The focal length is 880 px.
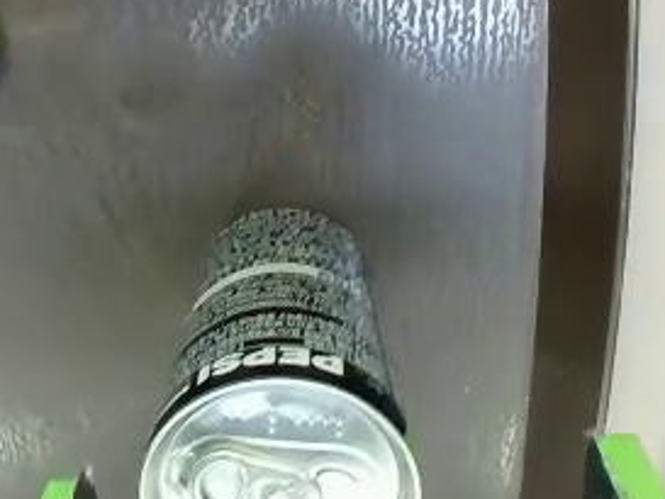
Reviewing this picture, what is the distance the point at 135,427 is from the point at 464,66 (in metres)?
0.158

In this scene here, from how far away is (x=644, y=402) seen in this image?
29.4cm

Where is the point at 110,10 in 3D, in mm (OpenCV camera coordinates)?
(-63, -68, 241)

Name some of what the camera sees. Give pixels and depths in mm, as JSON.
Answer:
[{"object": "can", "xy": [276, 456], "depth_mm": 153}]

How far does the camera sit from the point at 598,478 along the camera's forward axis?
0.450 feet

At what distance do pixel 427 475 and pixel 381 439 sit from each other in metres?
0.155

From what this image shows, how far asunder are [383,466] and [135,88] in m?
0.145

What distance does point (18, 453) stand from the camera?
0.291 m

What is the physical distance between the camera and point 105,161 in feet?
0.843

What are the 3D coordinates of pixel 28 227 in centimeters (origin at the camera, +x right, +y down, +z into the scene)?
(-9.4, -0.6, 26.3)

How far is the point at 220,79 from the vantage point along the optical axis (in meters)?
0.250

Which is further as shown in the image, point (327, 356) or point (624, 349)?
point (624, 349)

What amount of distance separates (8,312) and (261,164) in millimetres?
97

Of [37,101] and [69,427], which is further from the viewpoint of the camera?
[69,427]

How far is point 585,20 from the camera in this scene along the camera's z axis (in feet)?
0.799

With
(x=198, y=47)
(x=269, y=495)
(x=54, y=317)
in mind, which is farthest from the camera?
(x=54, y=317)

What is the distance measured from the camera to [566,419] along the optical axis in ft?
0.942

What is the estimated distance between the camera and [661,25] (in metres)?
0.251
